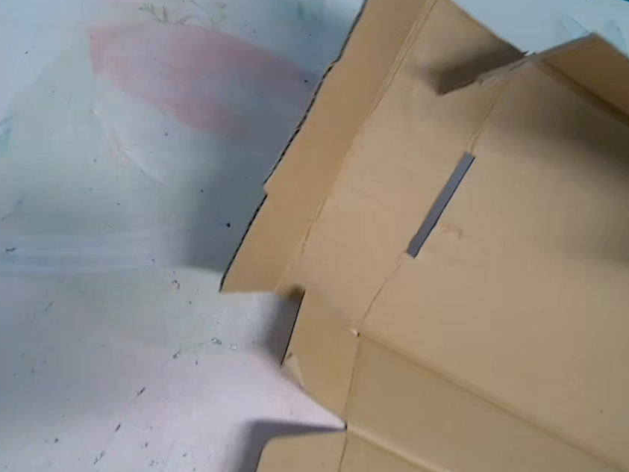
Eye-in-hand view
[request] What's the range from the camera to the spot at pixel (327, 284)? Give it in mm.
[reply] 275
[request] Compared with the spot at pixel (189, 219), is the spot at pixel (624, 28) closer to the camera? True or false?
[reply] false
[request] How much distance separates the camera from the spot at pixel (158, 218)? Give it in mm.
[reply] 262
[request] So which is further, the spot at pixel (558, 413) or the spot at pixel (284, 382)?
[reply] spot at pixel (558, 413)
[request] How far does the camera sit from the spot at pixel (121, 116)? Give it in mm.
[reply] 275
[request] How far is the spot at pixel (327, 284) from the spot at pixel (558, 413)? Give it in mm.
[reply] 164
